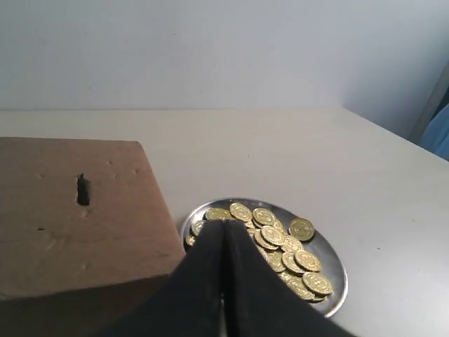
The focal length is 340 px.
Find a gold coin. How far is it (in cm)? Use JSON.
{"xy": [302, 228], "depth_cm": 47.9}
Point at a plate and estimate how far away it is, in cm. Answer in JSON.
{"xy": [318, 246], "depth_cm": 46.3}
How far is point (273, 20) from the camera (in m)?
0.797
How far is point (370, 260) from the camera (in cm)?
46.9
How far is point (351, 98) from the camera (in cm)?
111.7
